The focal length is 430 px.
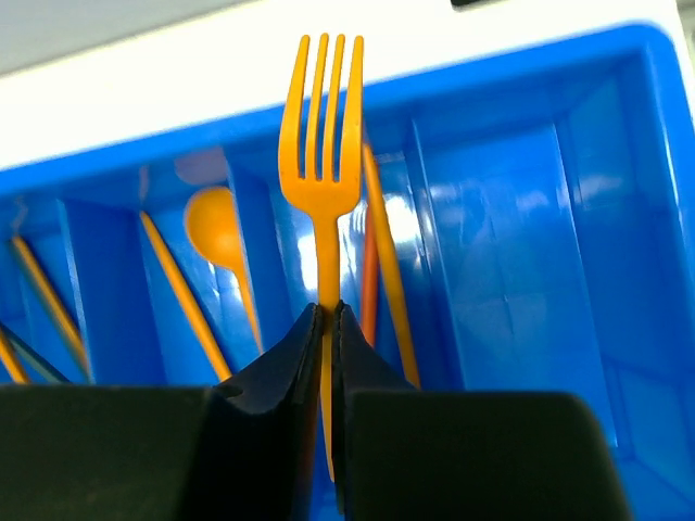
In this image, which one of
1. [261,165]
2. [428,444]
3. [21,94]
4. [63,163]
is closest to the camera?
[428,444]

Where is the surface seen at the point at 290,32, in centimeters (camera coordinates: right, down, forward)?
(-3.3, -13.6, 24.4)

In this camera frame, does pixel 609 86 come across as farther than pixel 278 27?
No

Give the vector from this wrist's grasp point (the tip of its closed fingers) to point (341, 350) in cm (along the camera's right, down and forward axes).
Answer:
(0.5, 0.3, -4.9)

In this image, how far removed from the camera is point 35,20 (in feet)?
0.738

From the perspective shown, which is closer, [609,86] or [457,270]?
[609,86]

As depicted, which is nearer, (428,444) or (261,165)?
(428,444)

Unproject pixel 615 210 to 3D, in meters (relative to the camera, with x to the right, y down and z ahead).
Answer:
(0.119, -0.025, 0.187)

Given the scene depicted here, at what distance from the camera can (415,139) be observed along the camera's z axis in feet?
0.591

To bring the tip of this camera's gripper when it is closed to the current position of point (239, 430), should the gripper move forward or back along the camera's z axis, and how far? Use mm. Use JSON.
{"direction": "back", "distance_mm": 104}

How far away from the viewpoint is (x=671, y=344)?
0.169 m

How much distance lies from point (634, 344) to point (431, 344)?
9.5 centimetres

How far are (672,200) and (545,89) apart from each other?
6.5 cm

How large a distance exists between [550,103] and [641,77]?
0.042 meters

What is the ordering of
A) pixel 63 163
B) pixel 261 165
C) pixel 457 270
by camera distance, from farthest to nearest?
pixel 457 270 → pixel 261 165 → pixel 63 163

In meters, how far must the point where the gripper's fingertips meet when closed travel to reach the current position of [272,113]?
0.080

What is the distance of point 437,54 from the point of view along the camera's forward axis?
23.7 cm

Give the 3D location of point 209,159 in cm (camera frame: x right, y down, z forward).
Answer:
(-5.9, -4.6, 17.9)

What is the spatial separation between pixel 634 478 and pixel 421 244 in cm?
15.5

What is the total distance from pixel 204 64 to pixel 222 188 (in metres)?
0.083

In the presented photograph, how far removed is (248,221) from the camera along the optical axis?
195 millimetres

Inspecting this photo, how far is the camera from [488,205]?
0.758 ft

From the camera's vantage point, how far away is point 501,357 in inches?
9.12

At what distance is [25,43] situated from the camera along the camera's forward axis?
0.240 m

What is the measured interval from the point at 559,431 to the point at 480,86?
15.3 cm

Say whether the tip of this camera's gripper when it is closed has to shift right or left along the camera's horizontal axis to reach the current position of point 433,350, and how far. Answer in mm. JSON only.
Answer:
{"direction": "right", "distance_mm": 53}

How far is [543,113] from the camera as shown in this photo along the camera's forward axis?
20.5 cm
